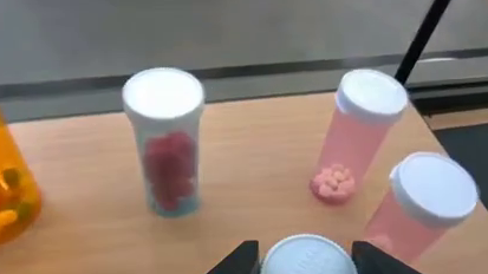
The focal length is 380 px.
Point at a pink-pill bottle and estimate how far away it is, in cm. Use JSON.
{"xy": [371, 95], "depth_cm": 14.4}
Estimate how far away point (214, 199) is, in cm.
18.0
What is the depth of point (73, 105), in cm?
139.1
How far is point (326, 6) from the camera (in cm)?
202.5
